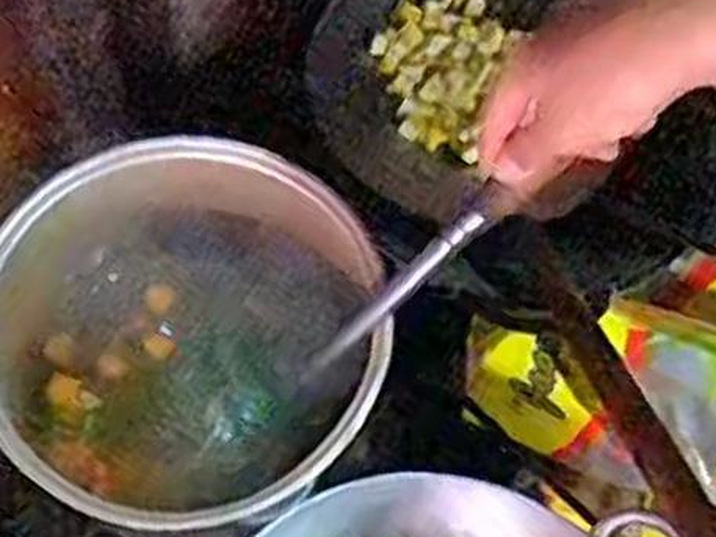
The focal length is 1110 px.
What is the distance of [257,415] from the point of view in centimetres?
68.3

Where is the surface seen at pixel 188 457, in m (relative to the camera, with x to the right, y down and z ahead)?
(-0.102, 0.115, 0.673)

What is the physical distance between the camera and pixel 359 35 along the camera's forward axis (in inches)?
35.42

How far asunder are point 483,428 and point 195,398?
20.3 cm

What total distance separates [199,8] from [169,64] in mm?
65

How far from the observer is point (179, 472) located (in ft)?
2.19

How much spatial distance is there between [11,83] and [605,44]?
44.6 cm

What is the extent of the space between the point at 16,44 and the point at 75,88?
0.171ft

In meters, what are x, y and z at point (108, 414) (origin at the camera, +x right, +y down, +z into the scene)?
(-0.153, 0.090, 0.687)

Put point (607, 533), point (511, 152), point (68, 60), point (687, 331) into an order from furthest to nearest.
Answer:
point (687, 331)
point (68, 60)
point (607, 533)
point (511, 152)

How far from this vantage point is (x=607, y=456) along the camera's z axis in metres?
0.78

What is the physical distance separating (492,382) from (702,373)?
0.539 feet

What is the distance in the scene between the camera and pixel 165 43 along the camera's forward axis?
2.768 feet

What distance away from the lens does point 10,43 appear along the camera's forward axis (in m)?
0.74

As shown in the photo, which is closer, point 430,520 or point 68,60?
point 430,520

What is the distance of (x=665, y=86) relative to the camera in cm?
44.2

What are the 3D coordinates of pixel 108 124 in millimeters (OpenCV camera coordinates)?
(-179, -104, 805)

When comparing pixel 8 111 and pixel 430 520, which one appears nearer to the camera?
pixel 430 520

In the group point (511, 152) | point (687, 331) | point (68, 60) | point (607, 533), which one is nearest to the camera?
point (511, 152)

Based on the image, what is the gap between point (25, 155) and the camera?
78.5 cm

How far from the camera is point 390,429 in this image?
2.505 feet

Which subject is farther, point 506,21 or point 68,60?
point 506,21

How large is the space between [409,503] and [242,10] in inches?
17.28
